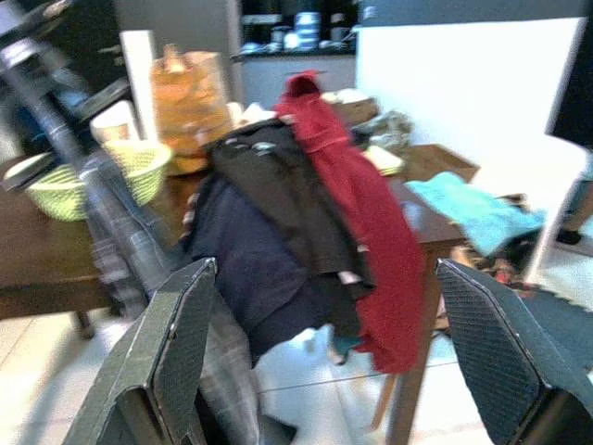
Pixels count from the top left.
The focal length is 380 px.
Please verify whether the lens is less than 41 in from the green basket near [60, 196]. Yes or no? yes
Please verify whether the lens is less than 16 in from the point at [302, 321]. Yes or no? no
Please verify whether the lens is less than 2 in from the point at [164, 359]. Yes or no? no
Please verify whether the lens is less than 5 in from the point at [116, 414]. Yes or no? yes
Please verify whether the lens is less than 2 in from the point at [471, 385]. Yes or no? no
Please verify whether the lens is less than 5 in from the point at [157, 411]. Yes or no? yes
